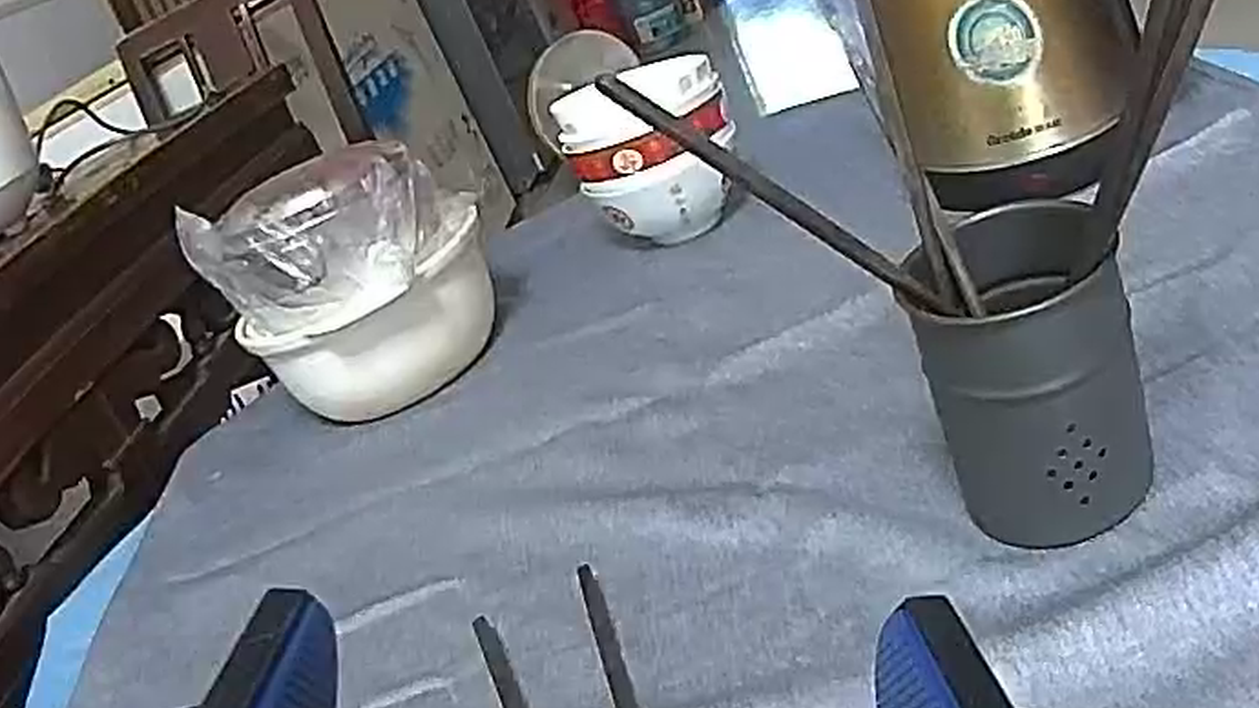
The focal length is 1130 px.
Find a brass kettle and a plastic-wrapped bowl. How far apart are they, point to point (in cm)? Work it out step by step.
Brass kettle: pixel (1008, 17), depth ≈ 56.4 cm
Plastic-wrapped bowl: pixel (409, 347), depth ≈ 69.9 cm
Gap across the image ≈ 38.5 cm
Depth gap = 69.9 − 56.4 = 13.5 cm
Straight-line distance = √(gap across the image² + depth gap²) = √(38.5² + 13.5²) = 40.8 cm
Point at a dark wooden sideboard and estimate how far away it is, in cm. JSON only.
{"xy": [75, 354], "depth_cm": 75.8}
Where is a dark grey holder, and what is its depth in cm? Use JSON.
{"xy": [1037, 389], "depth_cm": 34.0}
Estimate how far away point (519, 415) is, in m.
0.641
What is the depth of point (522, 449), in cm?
60.4
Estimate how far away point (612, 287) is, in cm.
75.5
